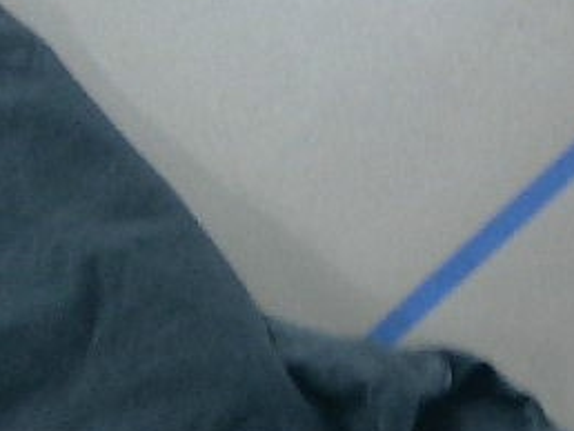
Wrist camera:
Determine the distance from the surface at column 314, row 156 to the surface at column 221, row 223. (Unit: metres) 0.044 meters
Kindly provide the distance between the surface at column 81, row 392 and the surface at column 432, row 301. (Unit: metres) 0.132 meters
Please tell me the depth of the surface at column 537, row 298 as seen from the camera. (Unit: metres) 0.362 meters
What distance separates the surface at column 323, row 52 from the surface at column 452, row 327 in metres? 0.118 meters
How far off is the surface at column 221, row 223 from whoever took this picture in metres? 0.398 meters
How far is the surface at column 452, row 327 from where the picture was taken in metres? 0.368 meters
how far away is the surface at column 323, row 52 from the camera in this shot
(Unit: metres) 0.400 meters
